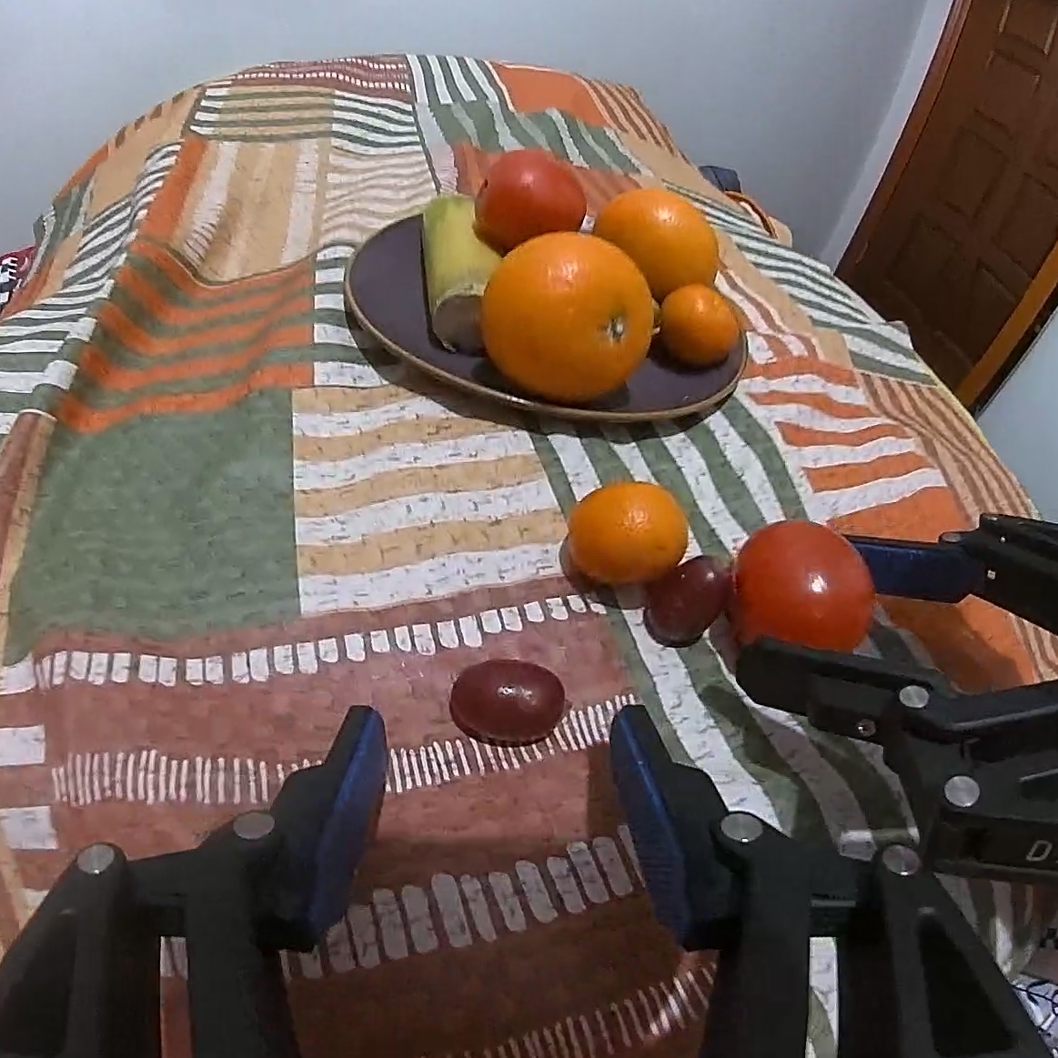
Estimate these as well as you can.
Input: What would you say the width of the dark red grape is, in cm? No need to be exact.
Output: 3 cm
Input: How far is the patterned cloth located at (x=164, y=500) from the dark red grape located at (x=507, y=702)?
[A] 3 cm
[B] 6 cm
[C] 1 cm
[D] 13 cm
Output: D
